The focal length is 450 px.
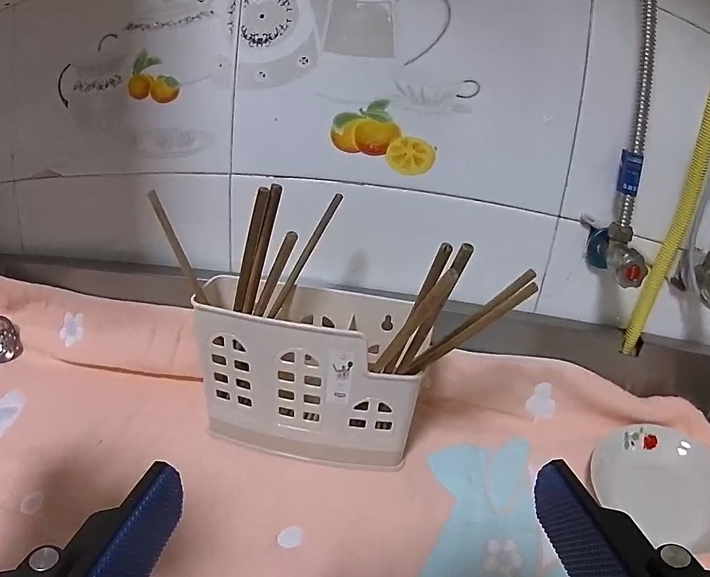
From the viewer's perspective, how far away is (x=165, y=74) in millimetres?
393

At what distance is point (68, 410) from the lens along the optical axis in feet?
1.303

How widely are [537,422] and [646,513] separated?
6.39 inches

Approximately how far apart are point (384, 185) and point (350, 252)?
0.077 meters

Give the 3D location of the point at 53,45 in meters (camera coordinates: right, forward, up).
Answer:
(-0.351, 0.380, 0.302)

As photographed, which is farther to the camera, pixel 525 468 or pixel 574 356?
pixel 574 356

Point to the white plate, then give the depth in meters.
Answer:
[664,475], 0.360 meters

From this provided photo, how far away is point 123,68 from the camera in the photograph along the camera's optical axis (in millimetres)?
392

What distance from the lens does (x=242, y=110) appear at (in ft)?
1.327

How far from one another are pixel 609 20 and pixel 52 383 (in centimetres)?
71.4

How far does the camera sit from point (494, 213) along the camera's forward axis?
1.369 feet

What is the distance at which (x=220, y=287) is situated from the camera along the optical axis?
39.1 centimetres

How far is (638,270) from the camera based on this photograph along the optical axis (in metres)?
0.342

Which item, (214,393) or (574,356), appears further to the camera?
(574,356)

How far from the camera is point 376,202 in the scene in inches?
16.86

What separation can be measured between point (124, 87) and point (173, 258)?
0.673 feet

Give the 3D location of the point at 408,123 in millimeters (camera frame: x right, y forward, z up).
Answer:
(49, 394, 155)
